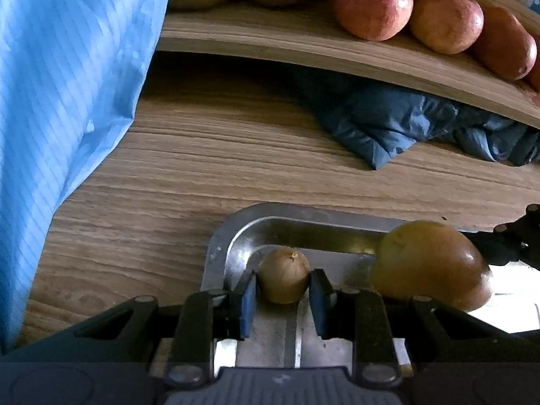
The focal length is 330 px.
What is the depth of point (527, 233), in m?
0.138
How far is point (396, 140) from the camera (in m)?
0.244
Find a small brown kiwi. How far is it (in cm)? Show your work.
Location: (283, 275)
Endpoints: (275, 248), (292, 304)
Apparent span = sqrt((292 - 275)^2 + (304 - 248)^2) = 59 px
Real span: about 2.9 cm
Depth = focal length * real span / apparent span = 330 * 2.9 / 59 = 16.2 cm
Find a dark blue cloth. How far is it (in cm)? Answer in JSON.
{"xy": [434, 125], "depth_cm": 25.2}
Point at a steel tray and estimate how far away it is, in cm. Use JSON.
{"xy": [235, 240], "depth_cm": 17.4}
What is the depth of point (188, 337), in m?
0.076
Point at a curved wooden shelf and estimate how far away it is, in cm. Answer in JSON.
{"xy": [324, 45], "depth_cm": 20.9}
